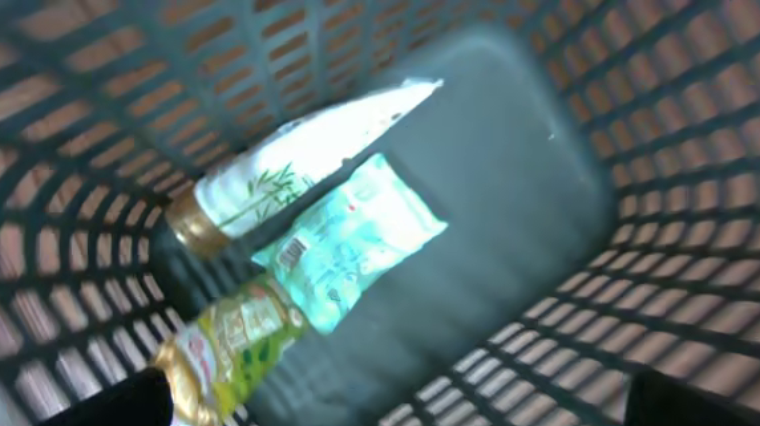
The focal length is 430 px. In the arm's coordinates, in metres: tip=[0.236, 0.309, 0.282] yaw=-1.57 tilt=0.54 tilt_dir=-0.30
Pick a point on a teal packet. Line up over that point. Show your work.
Teal packet: at (350, 239)
Where the gripper would land: (334, 300)
Error right in the picture ≈ 0.011 m
Error up in the picture ≈ 0.047 m
Picture right, in the arm's axes = (cos(yaw), sin(yaw)) = (cos(-1.57), sin(-1.57)) = (0.001, -1.000)
Picture up, in the arm's axes = (-sin(yaw), cos(yaw)) = (1.000, 0.001)
Move = error right * picture right + error up * picture up = 0.011 * (0.001, -1.000) + 0.047 * (1.000, 0.001) = (0.047, -0.011) m
Goal = tip + move = (0.236, 0.309) + (0.047, -0.011) = (0.283, 0.298) m
Distance to move = sqrt(0.047^2 + (-0.011)^2) = 0.048 m
Already lined up (within 0.02 m)? 0.048 >= 0.02, so no
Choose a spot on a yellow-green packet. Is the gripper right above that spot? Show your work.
Yellow-green packet: at (230, 337)
Where the gripper would land: (334, 300)
Error right in the picture ≈ -0.064 m
Error up in the picture ≈ -0.016 m
Picture right, in the arm's axes = (cos(yaw), sin(yaw)) = (cos(-1.57), sin(-1.57)) = (0.001, -1.000)
Picture up, in the arm's axes = (-sin(yaw), cos(yaw)) = (1.000, 0.001)
Move = error right * picture right + error up * picture up = -0.064 * (0.001, -1.000) + (-0.016) * (1.000, 0.001) = (-0.016, 0.064) m
Goal = tip + move = (0.236, 0.309) + (-0.016, 0.064) = (0.220, 0.373) m
Distance to move = sqrt((-0.016)^2 + 0.064^2) = 0.066 m
Lined up (within 0.02 m)? 0.066 >= 0.02, so no
